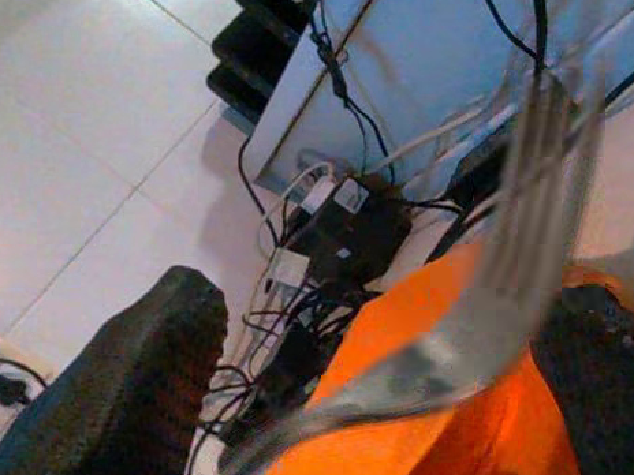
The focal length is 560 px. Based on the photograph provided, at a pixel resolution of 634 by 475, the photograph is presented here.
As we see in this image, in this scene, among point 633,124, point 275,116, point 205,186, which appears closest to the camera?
point 633,124

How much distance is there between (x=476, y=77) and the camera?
0.487 meters

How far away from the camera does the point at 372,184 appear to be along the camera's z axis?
0.690m

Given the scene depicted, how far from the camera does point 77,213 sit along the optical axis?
789 mm

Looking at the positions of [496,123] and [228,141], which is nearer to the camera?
[496,123]

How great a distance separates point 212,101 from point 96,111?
0.172 metres

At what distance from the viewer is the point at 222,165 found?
0.861 meters

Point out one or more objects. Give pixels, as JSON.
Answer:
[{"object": "fork", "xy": [452, 335]}]

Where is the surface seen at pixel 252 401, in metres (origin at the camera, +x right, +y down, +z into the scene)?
(-0.074, 0.187, 0.615)

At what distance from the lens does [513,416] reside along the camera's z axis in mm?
253

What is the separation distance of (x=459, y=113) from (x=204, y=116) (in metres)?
0.469

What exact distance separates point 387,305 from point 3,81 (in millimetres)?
717

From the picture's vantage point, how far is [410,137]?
0.606 metres

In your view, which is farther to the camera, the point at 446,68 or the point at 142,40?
the point at 142,40

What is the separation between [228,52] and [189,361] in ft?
2.263

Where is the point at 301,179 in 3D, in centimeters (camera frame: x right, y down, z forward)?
(-2.2, -8.1, 77.2)

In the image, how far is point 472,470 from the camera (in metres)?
0.249

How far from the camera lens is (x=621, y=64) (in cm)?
39.8
